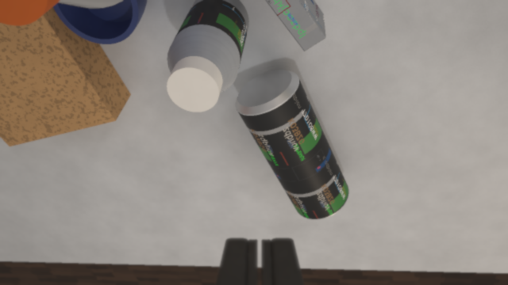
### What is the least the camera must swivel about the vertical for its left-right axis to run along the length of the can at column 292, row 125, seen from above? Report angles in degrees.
around 65°

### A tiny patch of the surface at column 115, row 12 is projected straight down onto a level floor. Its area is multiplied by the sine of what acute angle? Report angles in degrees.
around 90°

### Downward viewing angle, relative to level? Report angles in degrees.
around 49°

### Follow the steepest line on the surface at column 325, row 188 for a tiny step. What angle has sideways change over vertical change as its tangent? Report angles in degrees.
around 57°

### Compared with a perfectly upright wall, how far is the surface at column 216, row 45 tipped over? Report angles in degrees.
around 26°

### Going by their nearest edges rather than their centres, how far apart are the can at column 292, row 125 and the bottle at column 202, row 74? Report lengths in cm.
around 3 cm

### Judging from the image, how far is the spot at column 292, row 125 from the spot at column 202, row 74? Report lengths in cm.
around 10 cm

